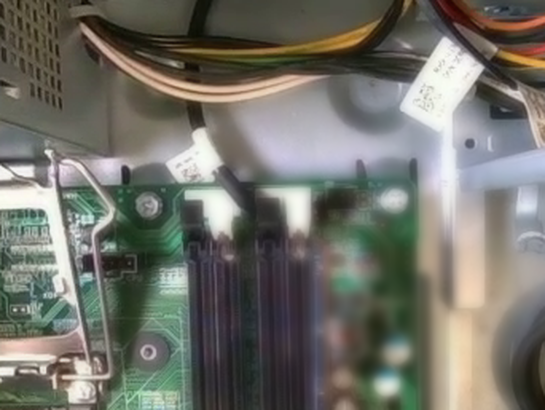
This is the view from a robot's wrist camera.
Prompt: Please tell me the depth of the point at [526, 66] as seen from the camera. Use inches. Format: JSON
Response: {"estimate_in": 6.3}

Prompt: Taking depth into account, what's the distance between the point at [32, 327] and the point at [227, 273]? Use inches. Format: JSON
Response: {"estimate_in": 2.4}

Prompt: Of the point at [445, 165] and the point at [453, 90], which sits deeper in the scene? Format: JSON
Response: {"estimate": "point at [445, 165]"}

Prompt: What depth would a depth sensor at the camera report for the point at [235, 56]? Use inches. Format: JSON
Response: {"estimate_in": 7.3}

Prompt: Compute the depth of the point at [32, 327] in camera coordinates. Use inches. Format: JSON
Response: {"estimate_in": 7.3}

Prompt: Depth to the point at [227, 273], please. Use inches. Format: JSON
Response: {"estimate_in": 7.0}

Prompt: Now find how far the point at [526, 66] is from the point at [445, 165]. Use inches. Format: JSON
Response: {"estimate_in": 1.6}

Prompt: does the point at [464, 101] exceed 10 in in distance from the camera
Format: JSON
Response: {"estimate": false}

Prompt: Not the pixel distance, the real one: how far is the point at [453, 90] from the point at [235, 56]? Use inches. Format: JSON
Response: {"estimate_in": 2.5}

